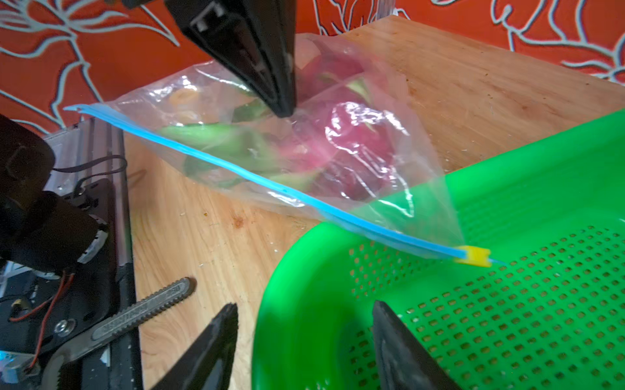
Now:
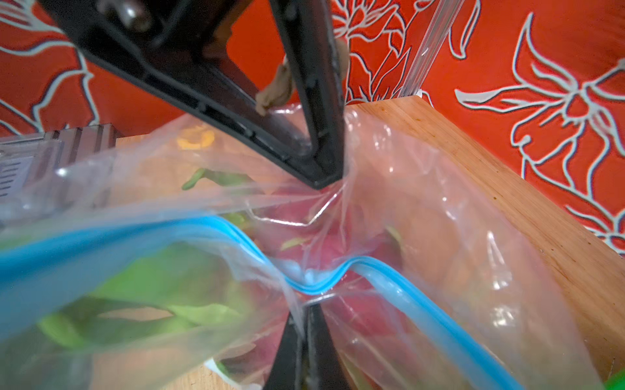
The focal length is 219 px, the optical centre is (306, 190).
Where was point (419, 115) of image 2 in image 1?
[396, 29]
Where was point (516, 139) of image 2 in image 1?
[497, 15]
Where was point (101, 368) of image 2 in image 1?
[141, 255]
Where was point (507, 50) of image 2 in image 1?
out of view
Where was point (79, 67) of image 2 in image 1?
[77, 59]
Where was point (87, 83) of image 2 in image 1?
[86, 72]
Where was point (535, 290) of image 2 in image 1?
[525, 132]
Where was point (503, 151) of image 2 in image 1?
[487, 33]
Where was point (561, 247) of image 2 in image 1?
[554, 94]
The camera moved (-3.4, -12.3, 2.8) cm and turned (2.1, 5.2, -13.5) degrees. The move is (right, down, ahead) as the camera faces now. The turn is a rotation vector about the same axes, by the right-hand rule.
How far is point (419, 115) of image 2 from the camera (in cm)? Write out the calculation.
Same point in image 1: (396, 29)
Lens distortion: small, but non-square pixels can throw off triangulation
Depth by eye ≈ 55.9 cm
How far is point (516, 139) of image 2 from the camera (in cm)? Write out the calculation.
Same point in image 1: (497, 15)
Lens distortion: small, but non-square pixels can throw off triangulation
Depth by eye ≈ 47.5 cm
